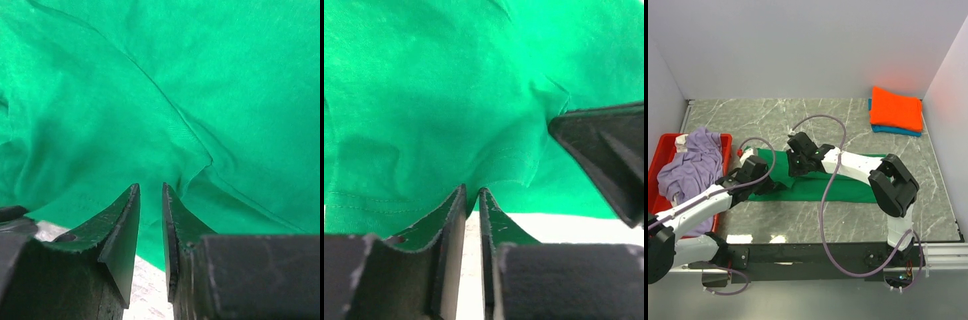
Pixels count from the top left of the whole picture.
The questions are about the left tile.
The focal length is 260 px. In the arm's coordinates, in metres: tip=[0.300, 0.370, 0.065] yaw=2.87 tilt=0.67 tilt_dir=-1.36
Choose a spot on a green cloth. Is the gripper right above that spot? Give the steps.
Green cloth: at (240, 80)
Where the gripper would land: (169, 171)
Error right in the picture: about 0.042 m
Error up in the picture: about 0.061 m
Picture right, in the arm's axes = (cos(yaw), sin(yaw)) = (cos(2.87), sin(2.87)) = (-0.963, 0.268)
Picture up, in the arm's axes = (-sin(yaw), cos(yaw)) = (-0.268, -0.963)
Move = error right * picture right + error up * picture up = 0.042 * (-0.963, 0.268) + 0.061 * (-0.268, -0.963) = (-0.057, -0.047) m
Goal = tip + move = (0.300, 0.370) + (-0.057, -0.047) = (0.243, 0.323) m
Length of the move = sqrt((-0.057)^2 + (-0.047)^2) = 0.074 m
Lined up (within 0.02 m)? 0.074 >= 0.02, so no
